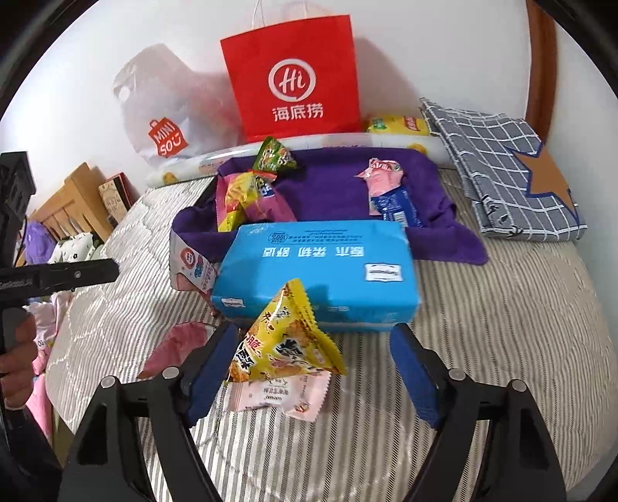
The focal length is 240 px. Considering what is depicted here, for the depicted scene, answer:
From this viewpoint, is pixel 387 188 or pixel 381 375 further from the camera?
pixel 387 188

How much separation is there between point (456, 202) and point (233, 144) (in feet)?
1.435

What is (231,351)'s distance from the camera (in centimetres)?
9.4

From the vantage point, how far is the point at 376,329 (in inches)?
7.30

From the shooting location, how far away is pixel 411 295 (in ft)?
0.494

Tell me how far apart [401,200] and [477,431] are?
248mm

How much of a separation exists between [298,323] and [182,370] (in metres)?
0.082

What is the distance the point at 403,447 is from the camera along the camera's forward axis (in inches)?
5.03

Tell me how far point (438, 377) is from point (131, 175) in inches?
37.28

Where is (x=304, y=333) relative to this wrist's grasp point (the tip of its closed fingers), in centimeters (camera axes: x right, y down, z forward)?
(-0.7, 0.8, 1.4)

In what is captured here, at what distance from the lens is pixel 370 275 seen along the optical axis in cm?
16.3

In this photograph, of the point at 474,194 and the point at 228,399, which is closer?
the point at 228,399

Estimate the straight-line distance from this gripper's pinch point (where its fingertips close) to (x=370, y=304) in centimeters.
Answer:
4.5

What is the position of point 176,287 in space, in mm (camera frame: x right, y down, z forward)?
(-84, 16, 129)

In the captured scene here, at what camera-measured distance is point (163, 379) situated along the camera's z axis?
0.064m

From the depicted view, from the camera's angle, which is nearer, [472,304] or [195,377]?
[195,377]

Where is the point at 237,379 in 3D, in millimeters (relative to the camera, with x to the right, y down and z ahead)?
(-53, 81, 146)

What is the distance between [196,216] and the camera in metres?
0.294

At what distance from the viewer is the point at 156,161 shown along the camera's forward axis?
42.4cm

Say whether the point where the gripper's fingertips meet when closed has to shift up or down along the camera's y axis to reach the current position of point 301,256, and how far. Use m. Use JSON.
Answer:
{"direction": "up", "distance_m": 0.041}

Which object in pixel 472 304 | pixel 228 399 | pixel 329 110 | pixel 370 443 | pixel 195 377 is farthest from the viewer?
pixel 329 110

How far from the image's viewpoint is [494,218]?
218 millimetres

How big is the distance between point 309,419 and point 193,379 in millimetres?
104

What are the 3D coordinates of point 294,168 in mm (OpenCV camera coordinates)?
(-30, -148, 353)

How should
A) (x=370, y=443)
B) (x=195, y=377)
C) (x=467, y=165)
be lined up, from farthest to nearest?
1. (x=467, y=165)
2. (x=370, y=443)
3. (x=195, y=377)

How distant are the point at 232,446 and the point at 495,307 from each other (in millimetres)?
273

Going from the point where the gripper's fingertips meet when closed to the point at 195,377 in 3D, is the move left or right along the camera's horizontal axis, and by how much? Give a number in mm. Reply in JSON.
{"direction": "left", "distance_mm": 41}
